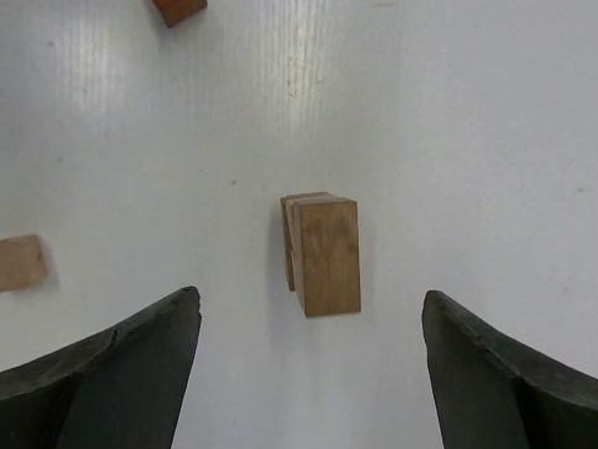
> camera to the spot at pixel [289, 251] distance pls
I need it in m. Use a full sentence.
From the viewpoint of this photo, the spot at pixel [289, 251] is 0.311 m away.
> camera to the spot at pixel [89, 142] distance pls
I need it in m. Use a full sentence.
From the viewpoint of this photo, the spot at pixel [89, 142] is 0.330 m away.
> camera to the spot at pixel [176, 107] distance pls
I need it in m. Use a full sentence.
From the viewpoint of this photo, the spot at pixel [176, 107] is 0.333 m away.
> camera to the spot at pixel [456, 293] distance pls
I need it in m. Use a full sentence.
From the viewpoint of this photo, the spot at pixel [456, 293] is 0.372 m away.
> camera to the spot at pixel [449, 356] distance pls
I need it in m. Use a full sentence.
From the viewpoint of this photo, the spot at pixel [449, 356] is 0.111 m away.
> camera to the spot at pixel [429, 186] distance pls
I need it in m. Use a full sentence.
From the viewpoint of this photo, the spot at pixel [429, 186] is 0.358 m away.
